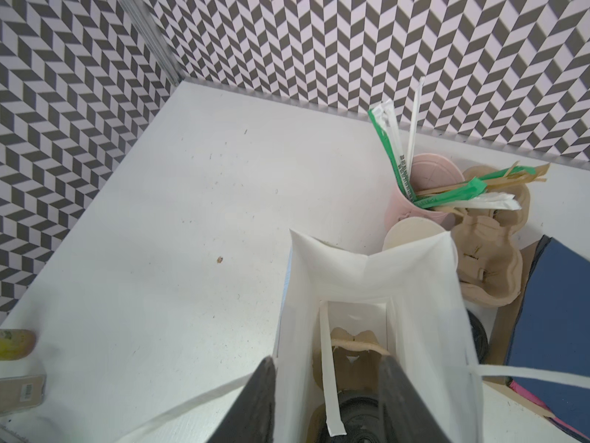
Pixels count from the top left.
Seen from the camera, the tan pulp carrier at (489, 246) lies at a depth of 0.343 m.
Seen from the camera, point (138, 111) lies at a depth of 0.674 m.
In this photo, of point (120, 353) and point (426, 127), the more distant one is point (426, 127).
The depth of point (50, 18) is 0.495 m.
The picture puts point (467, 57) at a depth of 0.390 m.
